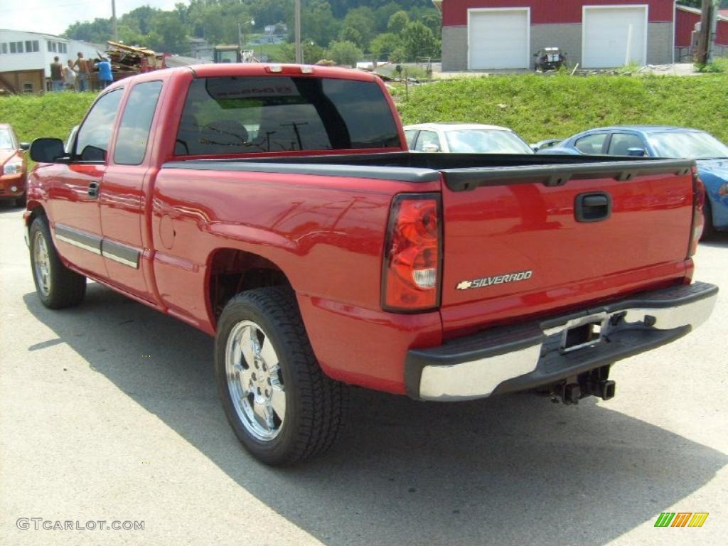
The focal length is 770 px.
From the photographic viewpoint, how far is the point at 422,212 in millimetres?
2908

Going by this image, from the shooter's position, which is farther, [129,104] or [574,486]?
[129,104]

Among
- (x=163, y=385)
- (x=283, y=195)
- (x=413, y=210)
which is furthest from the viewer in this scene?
(x=163, y=385)

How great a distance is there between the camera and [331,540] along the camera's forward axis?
3.12 m

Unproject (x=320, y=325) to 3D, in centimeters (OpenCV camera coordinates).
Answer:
(-18, 22, 327)

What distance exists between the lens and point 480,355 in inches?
116

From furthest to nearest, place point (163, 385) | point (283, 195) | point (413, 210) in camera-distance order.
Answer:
point (163, 385) → point (283, 195) → point (413, 210)

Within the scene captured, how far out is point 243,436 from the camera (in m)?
3.89

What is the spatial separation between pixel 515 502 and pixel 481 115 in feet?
61.8

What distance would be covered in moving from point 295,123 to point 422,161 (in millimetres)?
966

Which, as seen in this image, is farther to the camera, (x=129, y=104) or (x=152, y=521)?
(x=129, y=104)

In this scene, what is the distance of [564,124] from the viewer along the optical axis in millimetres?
20219

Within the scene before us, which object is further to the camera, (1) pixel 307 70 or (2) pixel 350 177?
(1) pixel 307 70

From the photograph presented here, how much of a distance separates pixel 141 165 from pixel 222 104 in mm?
628

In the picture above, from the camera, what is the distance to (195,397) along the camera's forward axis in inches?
186

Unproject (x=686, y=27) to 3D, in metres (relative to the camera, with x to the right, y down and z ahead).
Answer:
(18.25, -13.91, 43.41)

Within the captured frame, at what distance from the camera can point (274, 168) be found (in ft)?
11.8

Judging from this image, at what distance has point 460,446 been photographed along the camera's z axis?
4.03 metres

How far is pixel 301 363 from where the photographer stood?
3426 mm

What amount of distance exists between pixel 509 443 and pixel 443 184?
172 centimetres

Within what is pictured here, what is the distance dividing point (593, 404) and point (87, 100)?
26153mm

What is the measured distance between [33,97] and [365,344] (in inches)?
1162

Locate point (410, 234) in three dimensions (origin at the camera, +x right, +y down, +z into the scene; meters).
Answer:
(0.18, -0.15, 2.91)
